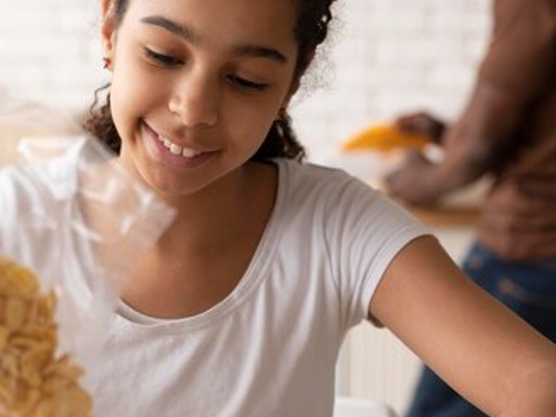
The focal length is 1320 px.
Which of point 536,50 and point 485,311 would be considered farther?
point 536,50

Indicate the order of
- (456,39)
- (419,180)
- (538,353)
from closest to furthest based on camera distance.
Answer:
(538,353), (419,180), (456,39)

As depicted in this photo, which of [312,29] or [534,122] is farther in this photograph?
[534,122]

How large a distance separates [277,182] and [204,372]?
0.75ft

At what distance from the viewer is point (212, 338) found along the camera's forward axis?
51.5 inches

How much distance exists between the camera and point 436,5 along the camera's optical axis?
3005 millimetres

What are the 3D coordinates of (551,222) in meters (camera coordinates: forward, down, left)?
(2.20, 0.02, -0.45)

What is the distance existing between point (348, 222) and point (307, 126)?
1.74 m

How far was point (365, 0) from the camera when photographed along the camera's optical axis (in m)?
3.00

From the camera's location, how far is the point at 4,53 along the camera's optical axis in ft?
10.0

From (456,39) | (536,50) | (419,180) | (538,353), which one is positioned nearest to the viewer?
(538,353)

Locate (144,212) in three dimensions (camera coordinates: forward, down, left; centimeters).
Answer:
(91, 0, 9)

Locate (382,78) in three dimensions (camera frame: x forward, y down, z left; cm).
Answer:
(305, -30, -24)

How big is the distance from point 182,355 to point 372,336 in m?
1.33

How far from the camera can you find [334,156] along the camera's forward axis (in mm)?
2827

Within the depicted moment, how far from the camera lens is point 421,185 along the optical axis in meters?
2.43

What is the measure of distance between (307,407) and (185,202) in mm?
244

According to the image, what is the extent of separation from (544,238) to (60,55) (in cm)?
134

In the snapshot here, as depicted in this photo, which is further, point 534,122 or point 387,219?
point 534,122

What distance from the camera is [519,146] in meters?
2.22

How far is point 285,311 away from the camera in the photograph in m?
1.34

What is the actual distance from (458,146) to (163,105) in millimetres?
1148

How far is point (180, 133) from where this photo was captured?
117 cm
